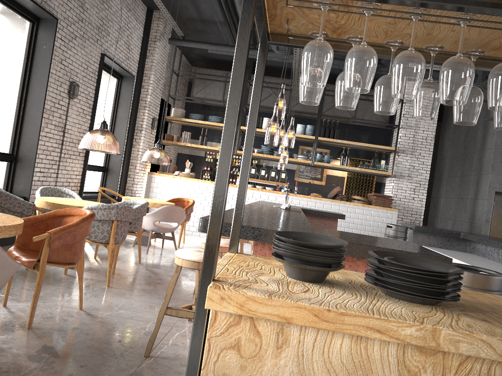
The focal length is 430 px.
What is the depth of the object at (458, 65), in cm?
135.0
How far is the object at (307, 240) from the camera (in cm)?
151.1
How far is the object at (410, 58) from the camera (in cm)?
136.4
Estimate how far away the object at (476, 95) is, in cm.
162.2
